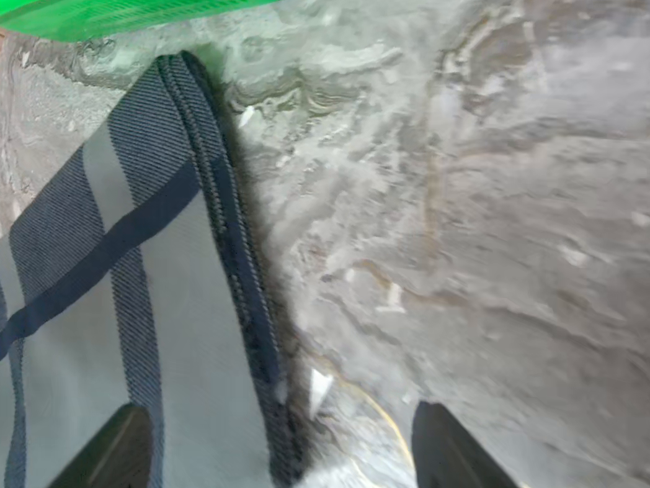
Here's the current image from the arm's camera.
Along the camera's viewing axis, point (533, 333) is 14.2 cm out.
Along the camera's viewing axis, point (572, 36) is 14.1 cm out.
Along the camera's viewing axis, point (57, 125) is 36.8 cm out.
